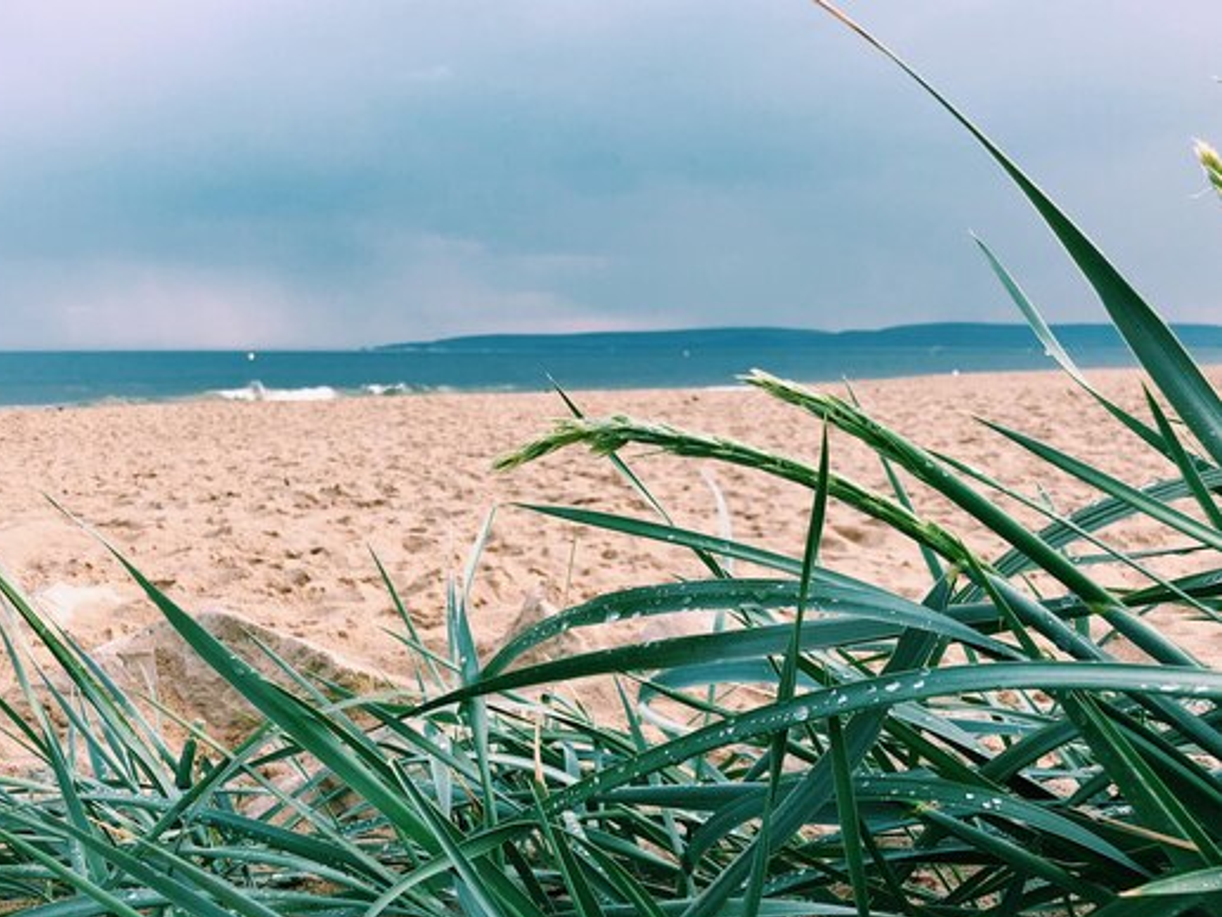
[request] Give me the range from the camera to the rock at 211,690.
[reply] 3.507 metres
